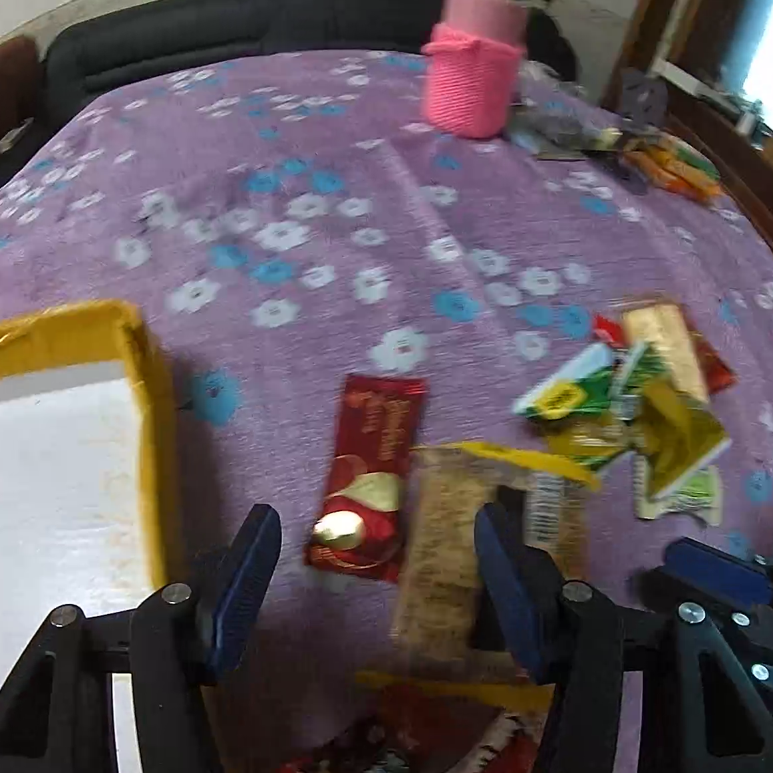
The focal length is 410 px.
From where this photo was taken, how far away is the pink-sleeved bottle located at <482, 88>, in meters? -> about 0.264 meters
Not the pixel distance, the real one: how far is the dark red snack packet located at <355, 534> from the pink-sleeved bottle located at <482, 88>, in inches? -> about 13.7 inches
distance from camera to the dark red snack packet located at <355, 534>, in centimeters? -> about 14.2 centimeters
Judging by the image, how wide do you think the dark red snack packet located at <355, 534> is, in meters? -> about 0.029 meters
